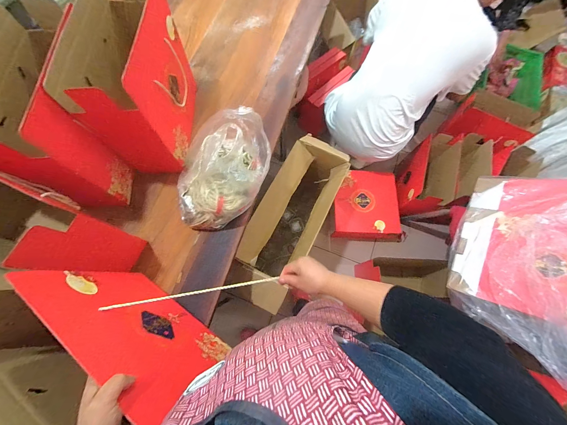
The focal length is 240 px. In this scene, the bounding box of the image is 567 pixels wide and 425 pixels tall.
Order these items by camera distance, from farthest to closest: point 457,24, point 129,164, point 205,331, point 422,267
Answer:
point 422,267
point 457,24
point 129,164
point 205,331

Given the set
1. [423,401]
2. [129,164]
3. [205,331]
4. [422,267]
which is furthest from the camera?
[422,267]

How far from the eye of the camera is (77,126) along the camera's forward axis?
564 millimetres

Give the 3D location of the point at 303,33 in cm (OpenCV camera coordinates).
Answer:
(8.1, -73.2, 99.5)

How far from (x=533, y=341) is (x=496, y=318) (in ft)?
0.372

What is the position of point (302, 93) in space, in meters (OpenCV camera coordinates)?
(0.096, -0.585, 1.201)

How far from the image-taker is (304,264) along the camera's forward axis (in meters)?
0.494

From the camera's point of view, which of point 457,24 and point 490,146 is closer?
point 457,24

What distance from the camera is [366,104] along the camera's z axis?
3.369 feet

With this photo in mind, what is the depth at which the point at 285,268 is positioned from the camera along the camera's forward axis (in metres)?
0.513

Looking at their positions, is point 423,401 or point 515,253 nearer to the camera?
point 423,401

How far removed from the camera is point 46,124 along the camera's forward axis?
505 mm

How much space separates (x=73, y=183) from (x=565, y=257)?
145.3cm

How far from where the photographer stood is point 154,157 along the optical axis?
78.1cm

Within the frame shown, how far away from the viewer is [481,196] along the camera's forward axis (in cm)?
101.3

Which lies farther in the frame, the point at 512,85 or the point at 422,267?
the point at 512,85

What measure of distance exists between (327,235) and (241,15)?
1.092 m

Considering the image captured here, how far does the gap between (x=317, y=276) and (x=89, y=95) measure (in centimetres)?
63.7

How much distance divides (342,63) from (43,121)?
56.94 inches

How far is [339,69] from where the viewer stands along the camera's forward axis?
1416mm

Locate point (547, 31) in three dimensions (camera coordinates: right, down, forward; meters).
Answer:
(1.751, -1.204, 1.620)

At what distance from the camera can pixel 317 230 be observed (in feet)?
2.999

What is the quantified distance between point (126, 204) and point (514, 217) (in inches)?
52.78
